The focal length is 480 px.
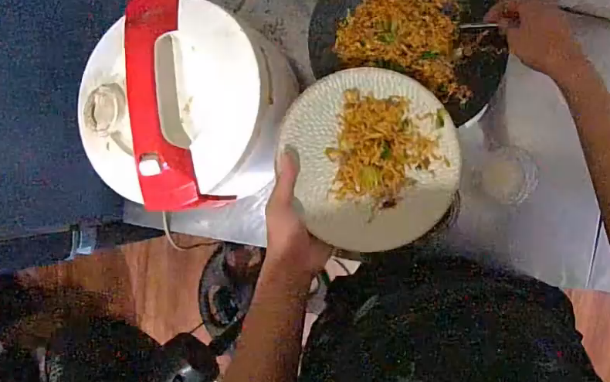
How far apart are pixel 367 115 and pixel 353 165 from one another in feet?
0.199

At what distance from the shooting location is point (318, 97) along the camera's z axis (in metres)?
0.556

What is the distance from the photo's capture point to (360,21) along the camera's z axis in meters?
0.597

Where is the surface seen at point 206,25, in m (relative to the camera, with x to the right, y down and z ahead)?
(-0.118, -0.191, 0.521)

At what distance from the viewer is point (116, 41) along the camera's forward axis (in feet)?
1.784

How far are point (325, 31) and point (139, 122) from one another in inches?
11.04

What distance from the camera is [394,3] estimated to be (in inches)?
22.79

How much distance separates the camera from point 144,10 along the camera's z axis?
51.4 cm

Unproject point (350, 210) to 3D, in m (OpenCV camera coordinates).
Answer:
(0.051, 0.022, 0.541)

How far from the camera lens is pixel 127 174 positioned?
54.4 centimetres

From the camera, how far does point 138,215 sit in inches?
31.20

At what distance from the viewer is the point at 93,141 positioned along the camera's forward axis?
0.548 m

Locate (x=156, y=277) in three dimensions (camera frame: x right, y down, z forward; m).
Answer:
(-0.535, 0.303, 1.620)

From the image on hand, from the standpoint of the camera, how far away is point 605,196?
1.235 feet

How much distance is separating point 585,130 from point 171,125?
0.437 m
